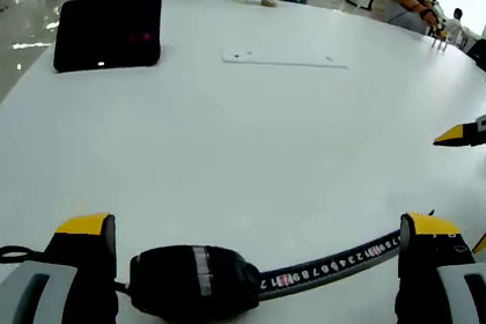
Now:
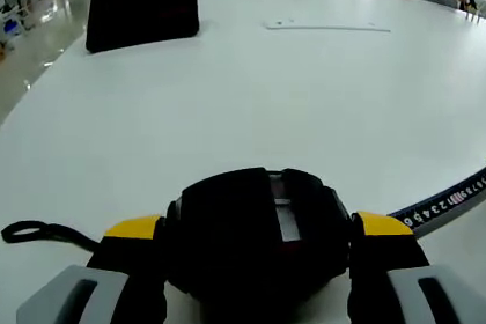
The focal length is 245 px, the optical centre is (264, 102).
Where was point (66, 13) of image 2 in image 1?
out of view
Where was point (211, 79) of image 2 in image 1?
[166, 119]
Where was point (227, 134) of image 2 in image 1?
[177, 182]
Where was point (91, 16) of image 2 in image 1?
[60, 33]
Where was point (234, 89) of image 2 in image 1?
[186, 133]
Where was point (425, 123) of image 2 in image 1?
[360, 175]
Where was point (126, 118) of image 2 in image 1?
[90, 156]
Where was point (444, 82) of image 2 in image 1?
[390, 128]
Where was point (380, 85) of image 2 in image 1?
[323, 133]
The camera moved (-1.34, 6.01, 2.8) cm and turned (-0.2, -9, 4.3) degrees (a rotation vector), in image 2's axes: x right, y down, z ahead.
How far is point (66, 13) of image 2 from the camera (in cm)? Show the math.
Same point in image 1: out of view, so can't triangulate
Estimated depth ≈ 321.8 cm
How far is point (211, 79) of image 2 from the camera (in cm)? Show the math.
Same point in image 1: (166, 119)
Lens distortion: too large to triangulate
Estimated depth ≈ 30.5 cm
